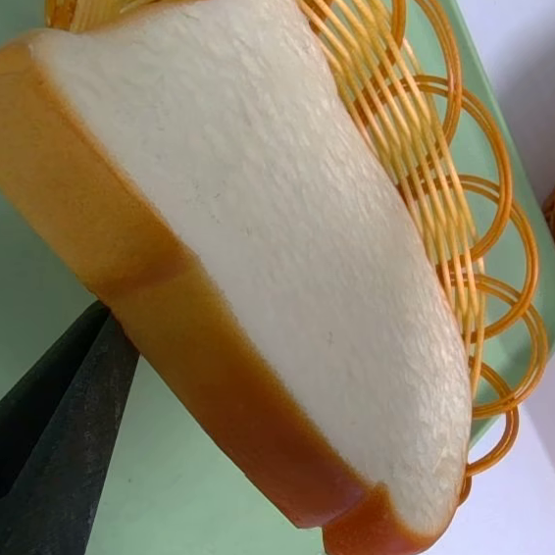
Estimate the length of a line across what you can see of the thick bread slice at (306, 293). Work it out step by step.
Physical size ≈ 12.7 cm
Opposite edges: (100, 31), (459, 487)
Size in the image = sqrt((459 - 100)^2 + (487 - 31)^2) = 580 px
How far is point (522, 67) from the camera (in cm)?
28.5
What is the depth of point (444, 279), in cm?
20.6
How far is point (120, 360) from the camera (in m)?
0.112
